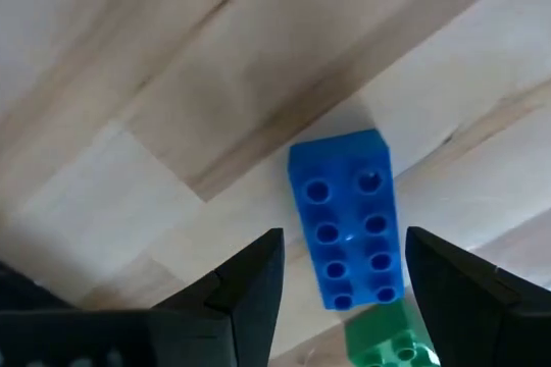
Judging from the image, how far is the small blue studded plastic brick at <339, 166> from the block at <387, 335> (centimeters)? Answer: roughly 8.7 cm
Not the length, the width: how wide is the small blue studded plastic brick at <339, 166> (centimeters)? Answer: roughly 3.0 cm
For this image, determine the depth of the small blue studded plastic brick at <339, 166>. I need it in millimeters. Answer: roughly 99 mm
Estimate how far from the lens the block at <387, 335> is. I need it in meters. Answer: roughly 0.143 m
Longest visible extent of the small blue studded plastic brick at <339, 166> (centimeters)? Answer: roughly 6.3 cm
